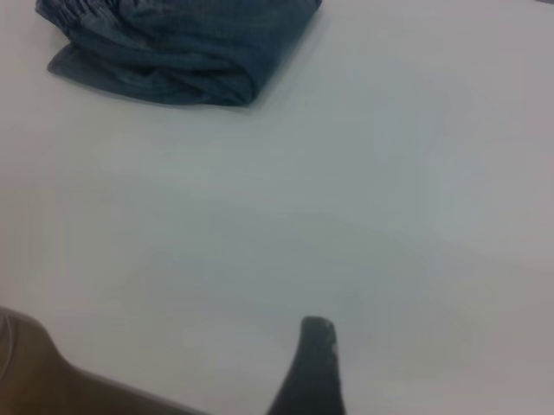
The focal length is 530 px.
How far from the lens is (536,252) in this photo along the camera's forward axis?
0.445 metres

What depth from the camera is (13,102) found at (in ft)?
1.793

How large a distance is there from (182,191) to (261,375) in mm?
182

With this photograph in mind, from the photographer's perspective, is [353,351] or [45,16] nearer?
[353,351]

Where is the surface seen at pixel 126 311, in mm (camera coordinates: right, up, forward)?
(-115, -79, 418)

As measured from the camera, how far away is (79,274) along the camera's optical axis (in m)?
0.436

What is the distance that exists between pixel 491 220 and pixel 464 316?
0.097 metres

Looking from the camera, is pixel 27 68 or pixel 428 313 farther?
pixel 27 68

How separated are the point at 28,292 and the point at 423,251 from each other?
1.067ft

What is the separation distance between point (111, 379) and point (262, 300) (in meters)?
0.126

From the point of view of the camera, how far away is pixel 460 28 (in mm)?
601

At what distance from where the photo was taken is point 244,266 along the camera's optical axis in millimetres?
439

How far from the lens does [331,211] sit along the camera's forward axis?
1.535 feet

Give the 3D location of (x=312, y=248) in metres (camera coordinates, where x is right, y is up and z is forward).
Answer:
(0.034, -0.031, 0.448)

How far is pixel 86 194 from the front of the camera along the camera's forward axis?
0.479 metres

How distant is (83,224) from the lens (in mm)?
463

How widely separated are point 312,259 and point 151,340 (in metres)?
0.144

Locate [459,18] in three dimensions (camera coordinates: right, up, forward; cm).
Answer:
(21.4, 22.3, 61.1)

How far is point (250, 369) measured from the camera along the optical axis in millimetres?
393

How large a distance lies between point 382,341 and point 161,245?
0.649 feet

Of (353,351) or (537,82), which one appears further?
(537,82)
